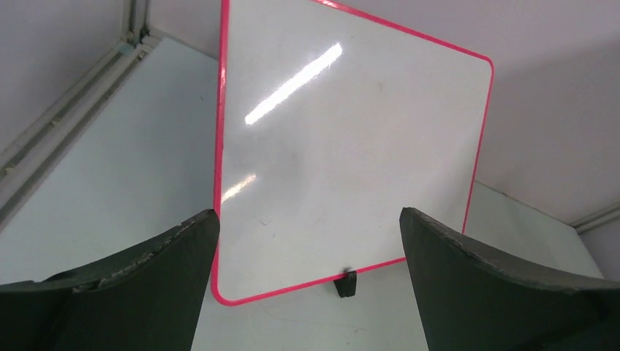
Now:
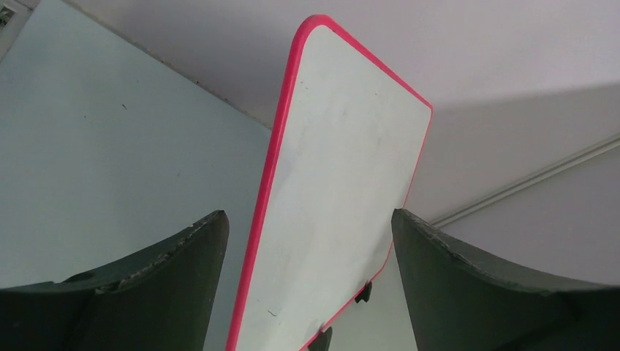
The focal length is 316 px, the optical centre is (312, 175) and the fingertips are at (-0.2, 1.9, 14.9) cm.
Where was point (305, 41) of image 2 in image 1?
[228, 3]
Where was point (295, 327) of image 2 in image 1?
[301, 250]
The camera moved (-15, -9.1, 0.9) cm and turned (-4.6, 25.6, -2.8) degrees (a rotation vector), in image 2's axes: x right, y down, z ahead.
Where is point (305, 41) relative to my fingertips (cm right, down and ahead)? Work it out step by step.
Match in image 1: (228, 3)
Lens distortion: small
With the camera's turn undone = (228, 3) rotated by (4.6, -25.6, 2.8) degrees = (44, -95)
Shift in x = 44 - 305 = -261 px
Pixels from centre = 44 - 312 = -268 px
Depth = (focal length * move right - pixels from centre * move ahead) / shift = (316 * (-15) - (-268) * 0.9) / (-261) = (-4740 - (-241.2)) / (-261) = -4498.8 / (-261) = 17.2 cm
Right of the camera = (x - centre x) * depth / focal length = (305 - 312) * 17.2 / 316 = -0.4 cm
Down from the camera = (y - centre y) * depth / focal length = (41 - 175) * 17.2 / 316 = -7.3 cm
Offset = (right, down, depth) - fingertips = (-0.4, -7.3, 17.2) - (-0.2, 1.9, 14.9) = (-0.2, -9.2, 2.3) cm
Between the fingers? no
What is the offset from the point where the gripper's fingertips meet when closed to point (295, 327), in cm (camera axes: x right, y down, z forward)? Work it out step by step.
Match in image 1: (301, 250)
Lens distortion: small
With the camera's turn undone = (301, 250) rotated by (4.6, -25.6, 2.8) degrees = (145, 227)
Shift in x = 145 - 295 = -150 px
Pixels from centre = 145 - 312 = -167 px
Depth = (focal length * move right - pixels from centre * move ahead) / shift = (316 * (-15) - (-167) * 0.9) / (-150) = (-4740 - (-150.3)) / (-150) = -4589.7 / (-150) = 30.6 cm
Right of the camera = (x - centre x) * depth / focal length = (295 - 312) * 30.6 / 316 = -1.6 cm
Down from the camera = (y - centre y) * depth / focal length = (327 - 175) * 30.6 / 316 = 14.7 cm
Offset = (right, down, depth) - fingertips = (-1.6, 14.7, 30.6) - (-0.2, 1.9, 14.9) = (-1.4, 12.8, 15.7) cm
Between the fingers? no
